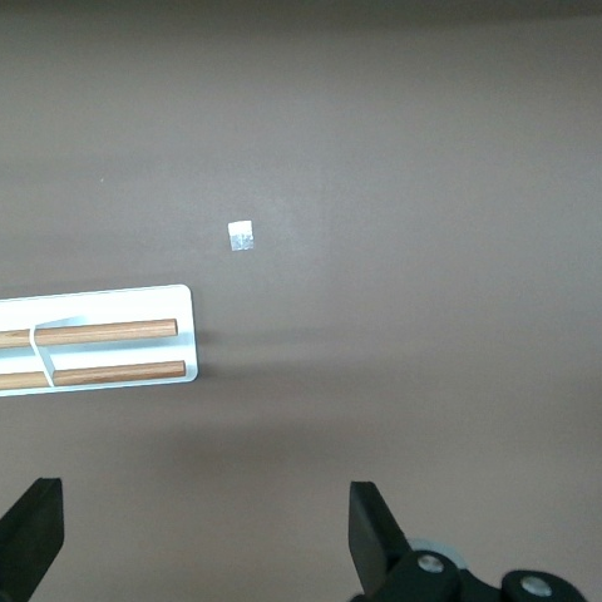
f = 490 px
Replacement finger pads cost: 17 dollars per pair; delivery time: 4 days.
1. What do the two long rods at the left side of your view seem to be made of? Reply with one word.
Wood
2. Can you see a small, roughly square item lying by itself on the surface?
Yes, you can.
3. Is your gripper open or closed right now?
It's open.
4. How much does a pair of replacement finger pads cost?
A pair of replacement finger pads costs 17 dollars.
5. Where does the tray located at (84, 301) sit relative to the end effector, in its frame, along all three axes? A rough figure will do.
You'd move 6 inches to the left, 1 inch up and 15 inches forward.
